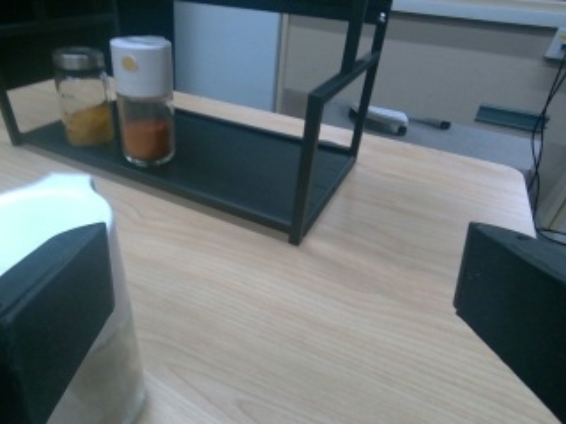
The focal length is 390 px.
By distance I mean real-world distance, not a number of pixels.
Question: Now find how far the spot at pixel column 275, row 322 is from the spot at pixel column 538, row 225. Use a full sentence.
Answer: The 3D distance between the spot at pixel column 538, row 225 and the spot at pixel column 275, row 322 comes to 180.0 cm.

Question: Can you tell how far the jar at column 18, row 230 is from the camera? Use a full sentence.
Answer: The jar at column 18, row 230 has a depth from the camera of 14.8 cm.

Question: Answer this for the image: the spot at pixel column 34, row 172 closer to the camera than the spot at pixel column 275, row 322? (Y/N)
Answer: N

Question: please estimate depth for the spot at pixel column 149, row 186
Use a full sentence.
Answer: The distance from the camera to the spot at pixel column 149, row 186 comes out to 44.5 cm.

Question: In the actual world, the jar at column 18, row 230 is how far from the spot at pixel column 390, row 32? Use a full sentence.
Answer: distance from the jar at column 18, row 230 to the spot at pixel column 390, row 32 is roughly 165.8 cm

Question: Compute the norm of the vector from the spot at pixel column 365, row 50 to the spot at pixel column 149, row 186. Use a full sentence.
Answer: distance from the spot at pixel column 365, row 50 to the spot at pixel column 149, row 186 is roughly 142.4 cm

